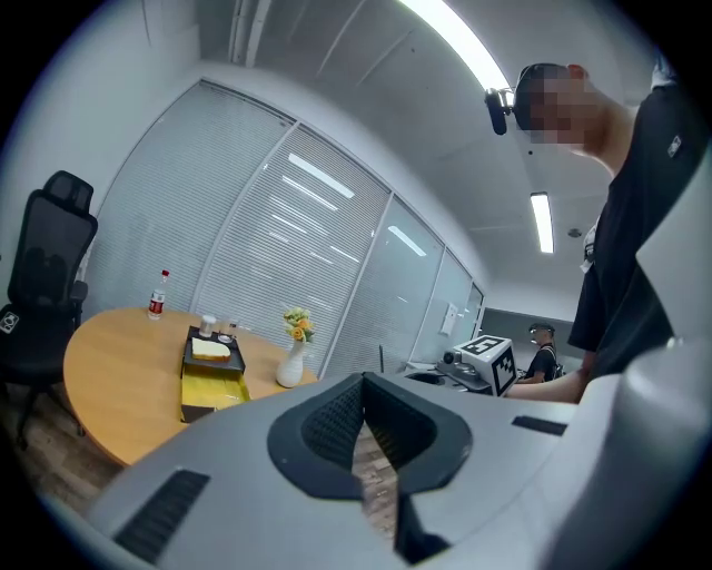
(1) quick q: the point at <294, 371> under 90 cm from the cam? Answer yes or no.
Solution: yes
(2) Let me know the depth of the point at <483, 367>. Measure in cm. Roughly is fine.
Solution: approx. 17 cm
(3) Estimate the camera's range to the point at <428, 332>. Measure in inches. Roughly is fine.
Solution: approx. 82 in
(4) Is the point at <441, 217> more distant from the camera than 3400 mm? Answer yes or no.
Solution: no
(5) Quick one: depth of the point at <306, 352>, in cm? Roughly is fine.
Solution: approx. 130 cm
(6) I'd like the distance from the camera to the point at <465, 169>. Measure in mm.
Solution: approx. 1766 mm
